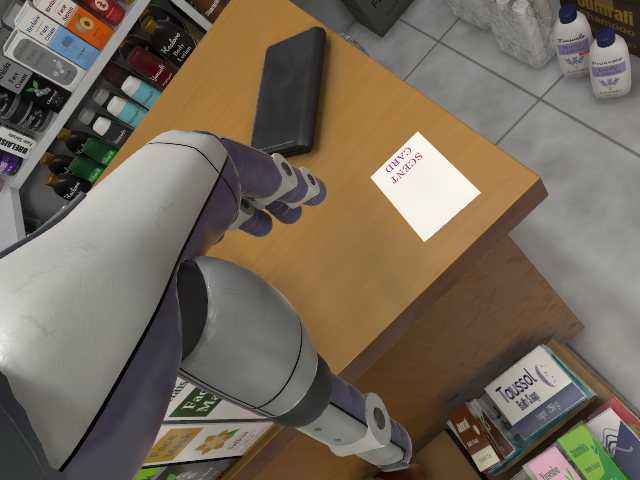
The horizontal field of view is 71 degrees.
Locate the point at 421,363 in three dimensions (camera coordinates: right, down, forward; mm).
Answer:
(128, 156, 570)

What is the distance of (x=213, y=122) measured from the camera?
610 millimetres

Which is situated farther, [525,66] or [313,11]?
[313,11]

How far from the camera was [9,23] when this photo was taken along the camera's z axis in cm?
110.4

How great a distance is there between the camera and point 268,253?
479 millimetres

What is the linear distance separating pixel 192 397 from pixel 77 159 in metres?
1.21

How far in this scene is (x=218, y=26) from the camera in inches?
26.67

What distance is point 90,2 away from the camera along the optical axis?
3.480 ft

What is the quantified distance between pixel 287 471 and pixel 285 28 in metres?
0.57

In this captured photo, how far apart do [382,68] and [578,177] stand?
0.79 metres

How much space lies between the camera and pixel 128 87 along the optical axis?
48.36 inches

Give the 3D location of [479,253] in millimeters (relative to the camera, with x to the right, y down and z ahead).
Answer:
(132, 11, 374)

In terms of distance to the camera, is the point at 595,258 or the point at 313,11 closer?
the point at 595,258

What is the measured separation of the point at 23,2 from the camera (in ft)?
3.70

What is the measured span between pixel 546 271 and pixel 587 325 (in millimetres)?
141

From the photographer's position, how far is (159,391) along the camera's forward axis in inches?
3.25

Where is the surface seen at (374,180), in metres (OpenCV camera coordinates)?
(0.051, -0.056, 0.427)

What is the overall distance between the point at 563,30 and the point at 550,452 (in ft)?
2.79

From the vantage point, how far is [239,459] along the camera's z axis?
42.0 centimetres

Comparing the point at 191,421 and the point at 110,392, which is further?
the point at 191,421

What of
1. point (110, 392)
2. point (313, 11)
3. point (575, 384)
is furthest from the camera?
point (313, 11)

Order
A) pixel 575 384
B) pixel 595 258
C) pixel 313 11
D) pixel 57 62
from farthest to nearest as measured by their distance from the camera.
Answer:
pixel 313 11
pixel 57 62
pixel 595 258
pixel 575 384

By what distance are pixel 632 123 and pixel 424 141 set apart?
87.4 cm
